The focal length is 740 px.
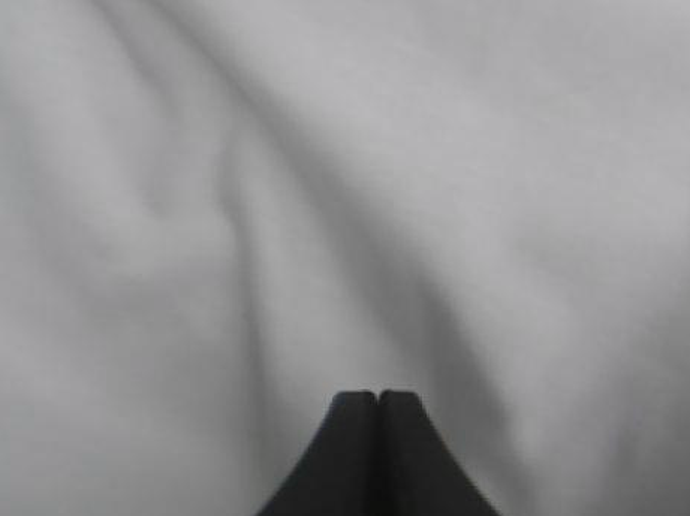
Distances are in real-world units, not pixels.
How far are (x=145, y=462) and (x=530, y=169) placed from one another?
0.099 metres

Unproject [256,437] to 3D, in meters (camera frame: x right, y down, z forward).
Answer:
(-0.018, 0.037, 0.152)

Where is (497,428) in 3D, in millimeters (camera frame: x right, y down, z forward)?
(28, 32, 136)

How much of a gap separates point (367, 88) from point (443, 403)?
0.194 ft

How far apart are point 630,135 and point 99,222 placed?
0.333 feet

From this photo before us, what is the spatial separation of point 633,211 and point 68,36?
10.8 centimetres

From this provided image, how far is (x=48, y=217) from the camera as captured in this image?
152 mm

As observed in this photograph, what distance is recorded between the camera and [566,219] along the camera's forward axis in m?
0.127

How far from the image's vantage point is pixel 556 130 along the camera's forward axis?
124 millimetres

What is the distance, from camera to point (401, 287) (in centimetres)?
13.5

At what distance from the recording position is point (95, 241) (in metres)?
0.151

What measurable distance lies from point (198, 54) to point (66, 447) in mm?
86

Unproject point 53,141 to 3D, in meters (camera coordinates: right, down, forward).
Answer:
(-0.057, -0.023, 0.148)

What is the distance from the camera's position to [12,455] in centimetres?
15.9

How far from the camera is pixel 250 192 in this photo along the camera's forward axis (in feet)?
0.460

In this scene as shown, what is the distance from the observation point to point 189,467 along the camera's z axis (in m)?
0.156

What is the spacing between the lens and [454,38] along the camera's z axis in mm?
122

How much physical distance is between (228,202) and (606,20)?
7.4 centimetres
